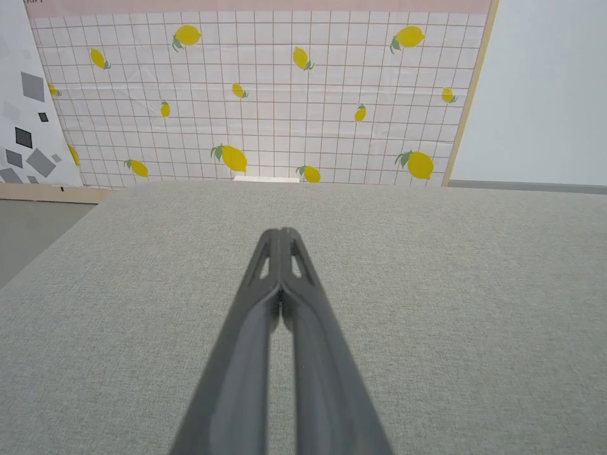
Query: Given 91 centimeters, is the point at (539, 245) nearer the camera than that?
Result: yes
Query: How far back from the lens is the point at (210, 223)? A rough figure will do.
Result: around 39 centimeters
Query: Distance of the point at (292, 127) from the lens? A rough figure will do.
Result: around 95 centimeters
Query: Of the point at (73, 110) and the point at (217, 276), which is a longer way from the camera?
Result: the point at (73, 110)
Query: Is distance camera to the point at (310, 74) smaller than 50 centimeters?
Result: no
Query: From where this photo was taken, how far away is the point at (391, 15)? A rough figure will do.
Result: around 79 centimeters
